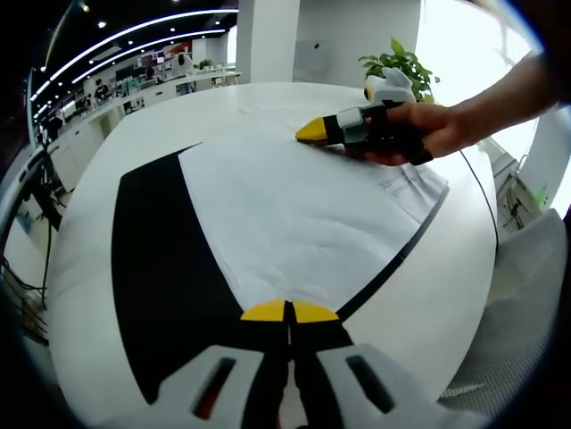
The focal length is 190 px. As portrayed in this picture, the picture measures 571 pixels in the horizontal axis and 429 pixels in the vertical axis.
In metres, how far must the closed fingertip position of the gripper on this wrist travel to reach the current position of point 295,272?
0.027

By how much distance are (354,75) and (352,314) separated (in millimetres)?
3054

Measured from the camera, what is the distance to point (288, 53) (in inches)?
83.21

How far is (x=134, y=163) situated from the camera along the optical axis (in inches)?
9.66

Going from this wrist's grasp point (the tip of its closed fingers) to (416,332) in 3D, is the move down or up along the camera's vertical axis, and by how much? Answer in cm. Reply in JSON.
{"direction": "down", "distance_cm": 3.8}

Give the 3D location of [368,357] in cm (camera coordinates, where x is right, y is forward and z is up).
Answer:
(3.0, 5.0, -5.3)

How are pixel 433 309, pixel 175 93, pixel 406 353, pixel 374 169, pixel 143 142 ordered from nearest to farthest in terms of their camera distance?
pixel 406 353 < pixel 433 309 < pixel 374 169 < pixel 143 142 < pixel 175 93

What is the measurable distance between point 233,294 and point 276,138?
0.244 meters

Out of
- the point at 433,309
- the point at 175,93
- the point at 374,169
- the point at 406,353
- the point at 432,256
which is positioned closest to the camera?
the point at 406,353

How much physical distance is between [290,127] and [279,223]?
0.762ft

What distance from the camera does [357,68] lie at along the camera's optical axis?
6.554ft

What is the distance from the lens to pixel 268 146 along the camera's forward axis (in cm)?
27.0

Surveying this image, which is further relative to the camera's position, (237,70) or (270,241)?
(237,70)

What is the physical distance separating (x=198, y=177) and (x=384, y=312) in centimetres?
24.4

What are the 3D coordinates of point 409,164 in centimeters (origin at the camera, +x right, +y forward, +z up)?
(21.4, 27.0, 8.8)

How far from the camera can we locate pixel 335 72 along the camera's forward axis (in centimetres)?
230.9

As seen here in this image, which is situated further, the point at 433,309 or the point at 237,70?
the point at 237,70

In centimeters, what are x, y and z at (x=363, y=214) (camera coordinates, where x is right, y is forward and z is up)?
(7.7, 18.1, 0.0)

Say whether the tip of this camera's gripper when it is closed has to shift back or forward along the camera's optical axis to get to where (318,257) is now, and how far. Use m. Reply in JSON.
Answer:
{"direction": "forward", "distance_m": 0.032}

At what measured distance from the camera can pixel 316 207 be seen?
185 mm

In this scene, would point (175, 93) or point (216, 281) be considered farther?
point (175, 93)

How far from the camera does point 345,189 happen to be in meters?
0.206

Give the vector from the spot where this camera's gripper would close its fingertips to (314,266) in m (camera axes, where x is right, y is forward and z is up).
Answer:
(0.017, 0.026, 0.018)

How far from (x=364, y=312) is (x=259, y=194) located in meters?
0.150

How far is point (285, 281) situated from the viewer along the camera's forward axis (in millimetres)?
133

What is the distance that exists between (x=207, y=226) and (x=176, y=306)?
7.9cm

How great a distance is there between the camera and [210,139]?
0.962 feet
